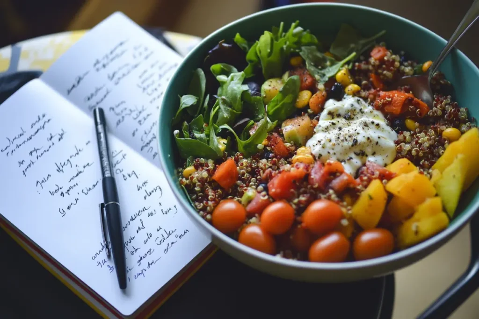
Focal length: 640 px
From this vantage point, how far off is the pen clip at (103, 226)?
Answer:
45.6 cm.
Camera-to-yellow mango chunk at (452, 183) range?
Answer:
40.8 cm.
How much distance separates the camera from the black pen at (111, 202)?
Answer:
45.9 cm.
what is distance between the black pen at (111, 202) and the yellow mango chunk at (452, 183)
Answer:
23.4 cm.
